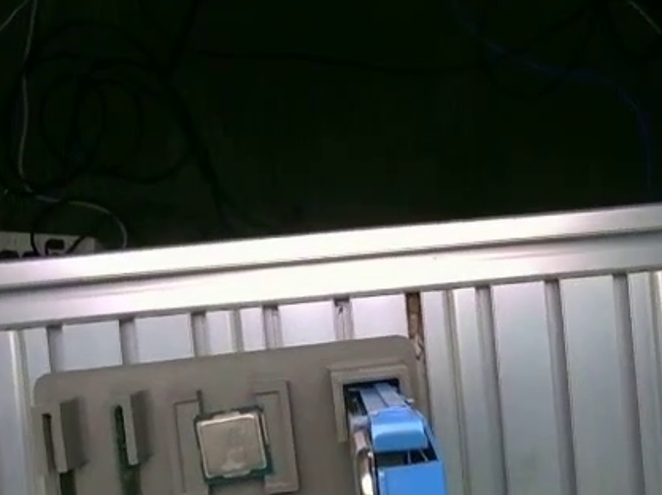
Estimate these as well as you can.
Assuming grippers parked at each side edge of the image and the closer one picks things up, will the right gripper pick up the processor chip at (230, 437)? no
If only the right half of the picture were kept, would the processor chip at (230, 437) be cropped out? yes
